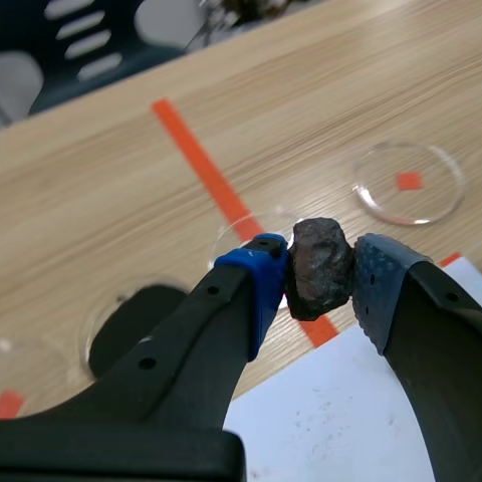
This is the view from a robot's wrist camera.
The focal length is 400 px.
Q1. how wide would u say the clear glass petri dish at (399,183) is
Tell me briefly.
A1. The clear glass petri dish at (399,183): about 9.1 centimetres.

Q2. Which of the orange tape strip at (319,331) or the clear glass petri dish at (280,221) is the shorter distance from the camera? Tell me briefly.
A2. Closer: the orange tape strip

